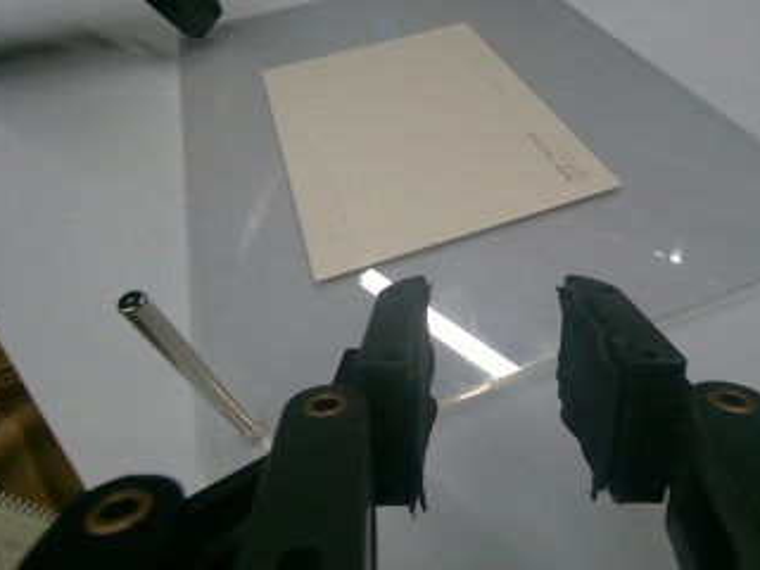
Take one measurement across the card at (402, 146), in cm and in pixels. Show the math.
Real span ≈ 13.2 cm
Opposite edges: (287, 177), (547, 109)
Apparent span = √((547 - 287)² + (177 - 109)²) = 269 px
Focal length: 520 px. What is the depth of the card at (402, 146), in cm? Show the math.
Depth = focal length · real span / apparent span = 520 · 13.2 / 269 = 25.5 cm
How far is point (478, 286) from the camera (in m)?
0.191
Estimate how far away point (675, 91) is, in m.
0.266
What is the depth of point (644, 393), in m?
0.071
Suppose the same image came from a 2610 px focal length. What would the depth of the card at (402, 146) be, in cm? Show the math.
Depth = focal length · real span / apparent span = 2610 · 13.2 / 269 = 128.1 cm
